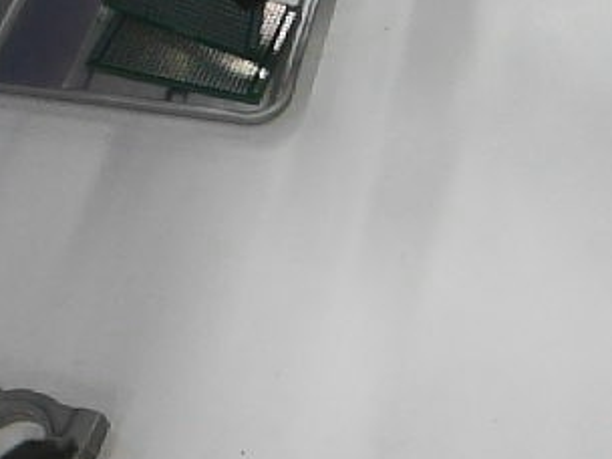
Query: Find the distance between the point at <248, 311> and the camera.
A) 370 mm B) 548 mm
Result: A)
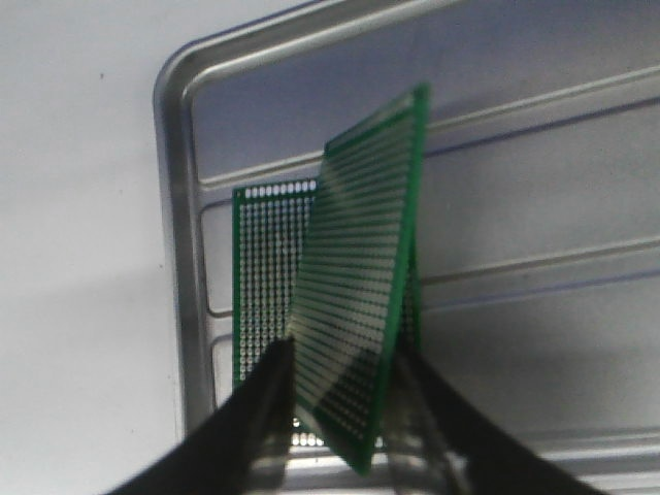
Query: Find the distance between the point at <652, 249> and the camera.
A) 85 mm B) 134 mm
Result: B)
